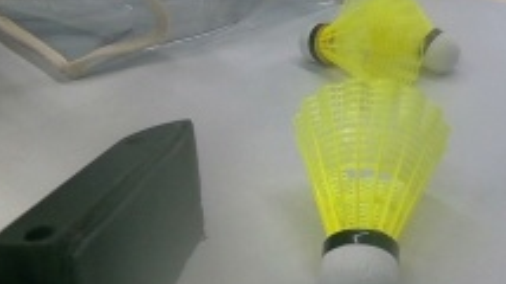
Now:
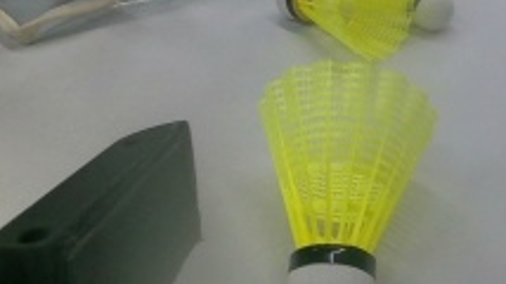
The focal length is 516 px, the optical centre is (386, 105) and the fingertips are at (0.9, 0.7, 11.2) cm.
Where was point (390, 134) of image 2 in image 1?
[411, 140]
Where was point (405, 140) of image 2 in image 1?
[423, 147]
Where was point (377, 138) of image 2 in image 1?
[399, 142]
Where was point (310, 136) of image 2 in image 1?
[342, 140]
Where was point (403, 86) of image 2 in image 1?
[421, 100]
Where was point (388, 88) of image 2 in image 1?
[409, 101]
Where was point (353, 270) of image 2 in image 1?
[380, 251]
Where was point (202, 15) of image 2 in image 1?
[231, 57]
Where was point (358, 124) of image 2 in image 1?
[383, 130]
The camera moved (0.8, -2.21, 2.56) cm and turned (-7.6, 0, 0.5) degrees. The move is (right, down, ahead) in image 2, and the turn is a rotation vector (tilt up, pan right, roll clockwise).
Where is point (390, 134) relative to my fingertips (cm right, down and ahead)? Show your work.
Match in image 1: (411, 140)
Lens distortion: small
Corrected for the turn = (411, 140) rotated by (7.6, 0, -0.5) degrees = (411, 71)
Disparity in y = 71 - 134 = -63 px
Pixels from centre = 71 - 105 = -34 px
Depth = (focal length * move down - pixels from centre * move ahead) / disparity = (516 * (-2.21) - (-34) * 2.56) / (-63) = (-1140.36 - (-87.04)) / (-63) = -1053.32 / (-63) = 16.7 cm
Right of the camera = (x - centre x) * depth / focal length = (390 - 386) * 16.7 / 516 = 0.1 cm
Down from the camera = (y - centre y) * depth / focal length = (134 - 105) * 16.7 / 516 = 0.9 cm
Offset = (right, down, depth) - fingertips = (0.1, 0.9, 16.7) - (0.9, 0.7, 11.2) = (-0.8, 0.2, 5.5) cm
Between the fingers? no
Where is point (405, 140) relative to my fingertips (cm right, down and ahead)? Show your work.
Match in image 1: (423, 147)
Lens distortion: small
Corrected for the turn = (423, 147) rotated by (7.6, 0, -0.5) degrees = (423, 78)
Disparity in y = 78 - 140 = -62 px
Pixels from centre = 78 - 105 = -27 px
Depth = (focal length * move down - pixels from centre * move ahead) / disparity = (516 * (-2.21) - (-27) * 2.56) / (-62) = (-1140.36 - (-69.12)) / (-62) = -1071.24 / (-62) = 17.3 cm
Right of the camera = (x - centre x) * depth / focal length = (405 - 386) * 17.3 / 516 = 0.6 cm
Down from the camera = (y - centre y) * depth / focal length = (140 - 105) * 17.3 / 516 = 1.2 cm
Offset = (right, down, depth) - fingertips = (0.6, 1.2, 17.3) - (0.9, 0.7, 11.2) = (-0.3, 0.5, 6.1) cm
Between the fingers? no
